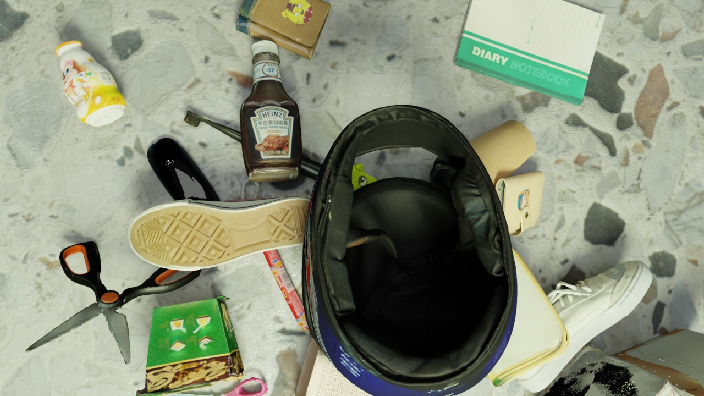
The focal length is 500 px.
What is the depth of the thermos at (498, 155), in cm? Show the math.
Opposite edges: (481, 162), (531, 134)
Actual size parallel to the image plane ≈ 8.0 cm
Apparent size = √((531 − 481)² + (162 − 134)²) = 57 px
Depth = focal length × actual size ÷ apparent size = 500 × 8.0 ÷ 57 = 70.2 cm
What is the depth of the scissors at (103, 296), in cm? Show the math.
Opposite edges: (62, 249), (189, 283)
Actual size parallel to the image plane ≈ 15.9 cm
Apparent size = √((189 − 62)² + (283 − 249)²) = 131 px
Depth = focal length × actual size ÷ apparent size = 500 × 15.9 ÷ 131 = 60.7 cm
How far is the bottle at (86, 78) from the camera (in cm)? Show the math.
Opposite edges: (64, 42), (110, 123)
Actual size parallel to the image plane ≈ 12.3 cm
Apparent size = √((110 − 64)² + (123 − 42)²) = 93 px
Depth = focal length × actual size ÷ apparent size = 500 × 12.3 ÷ 93 = 66.1 cm
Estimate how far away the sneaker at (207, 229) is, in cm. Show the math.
Opposite edges: (129, 237), (304, 231)
Actual size parallel to the image plane ≈ 23.0 cm
Apparent size = √((304 − 129)² + (237 − 231)²) = 175 px
Depth = focal length × actual size ÷ apparent size = 500 × 23.0 ÷ 175 = 65.7 cm
